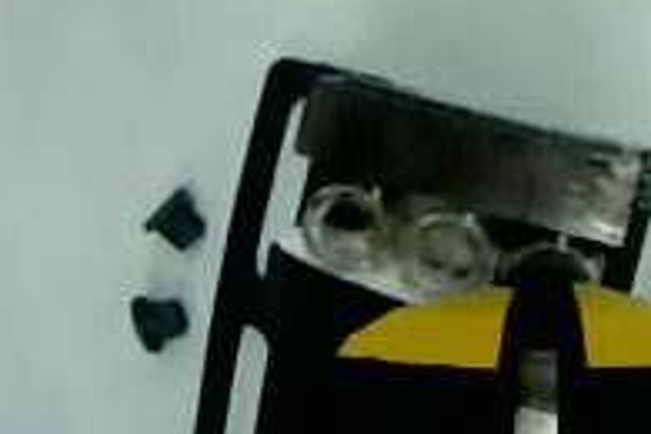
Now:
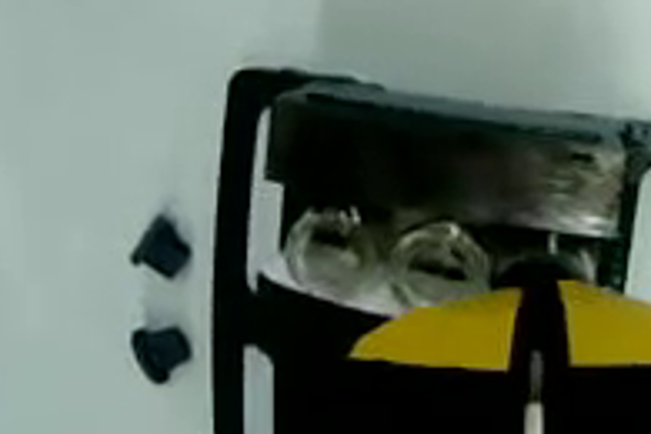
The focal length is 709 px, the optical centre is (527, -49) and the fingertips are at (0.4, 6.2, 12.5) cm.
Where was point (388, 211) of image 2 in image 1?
[408, 196]
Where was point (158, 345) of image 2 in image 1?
[157, 315]
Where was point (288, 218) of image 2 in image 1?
[311, 189]
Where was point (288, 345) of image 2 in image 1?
[284, 333]
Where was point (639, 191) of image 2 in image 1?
[650, 217]
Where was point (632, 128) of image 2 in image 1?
[649, 155]
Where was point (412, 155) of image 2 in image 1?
[439, 142]
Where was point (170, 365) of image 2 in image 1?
[166, 336]
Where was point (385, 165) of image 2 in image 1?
[412, 146]
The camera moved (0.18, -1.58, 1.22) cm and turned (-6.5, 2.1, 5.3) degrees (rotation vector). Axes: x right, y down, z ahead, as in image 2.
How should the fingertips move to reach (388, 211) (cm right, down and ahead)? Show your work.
In image 1: (408, 196)
Lens distortion: large, but it mostly cancels out here
Corrected for the turn = (408, 196) rotated by (6.5, -2.1, -5.3) degrees = (404, 121)
Parallax in y = 121 - 211 = -90 px
Pixels from centre = 121 - (-49) = 170 px
Depth = (focal length * move down - pixels from centre * move ahead) / parallax = (709 * (-1.58) - 170 * 1.22) / (-90) = (-1120.22 - 207.4) / (-90) = -1327.62 / (-90) = 14.8 cm
Right of the camera: about -3.1 cm
Down from the camera: about 5.8 cm
From the fingertips = (right, down, depth) - fingertips = (-3.1, 5.8, 14.8) - (0.4, 6.2, 12.5) = (-3.5, -0.4, 2.3) cm
Between the fingers? no
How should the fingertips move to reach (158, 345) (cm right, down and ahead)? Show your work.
In image 1: (157, 315)
Lens distortion: too large to triangulate
Depth by eye: about 16.7 cm
Right of the camera: about -11.0 cm
Down from the camera: about 11.8 cm
From the fingertips = (right, down, depth) - fingertips = (-11.0, 11.8, 16.7) - (0.4, 6.2, 12.5) = (-11.4, 5.6, 4.2) cm
Between the fingers? no
